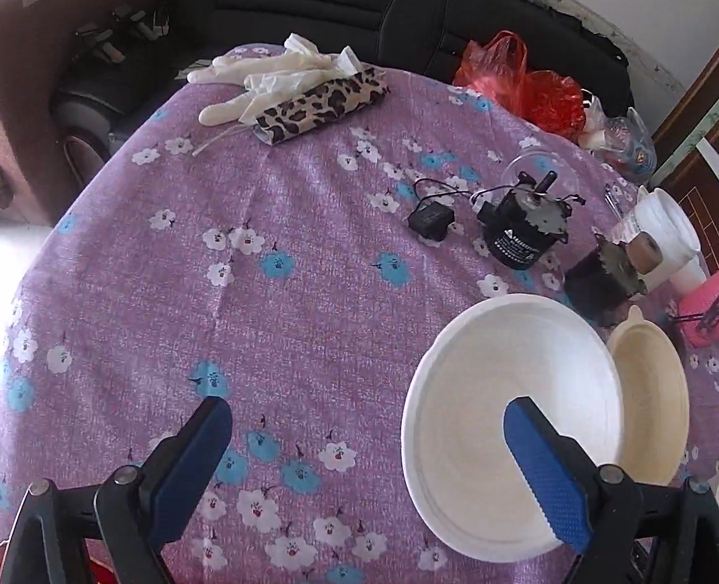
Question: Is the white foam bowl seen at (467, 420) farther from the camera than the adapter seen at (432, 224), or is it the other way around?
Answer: the adapter

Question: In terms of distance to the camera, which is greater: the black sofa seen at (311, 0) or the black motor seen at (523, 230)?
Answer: the black sofa

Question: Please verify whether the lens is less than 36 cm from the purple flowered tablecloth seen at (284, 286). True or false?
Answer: true

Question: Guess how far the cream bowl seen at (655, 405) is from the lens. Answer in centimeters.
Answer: 23.1 cm

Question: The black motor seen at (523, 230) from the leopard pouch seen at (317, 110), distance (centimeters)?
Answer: 21.8 cm

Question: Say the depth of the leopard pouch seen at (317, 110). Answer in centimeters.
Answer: 30.6 cm

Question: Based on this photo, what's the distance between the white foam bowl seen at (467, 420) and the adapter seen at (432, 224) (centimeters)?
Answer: 14.7 cm

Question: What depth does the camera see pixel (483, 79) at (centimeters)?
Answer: 78.5 cm

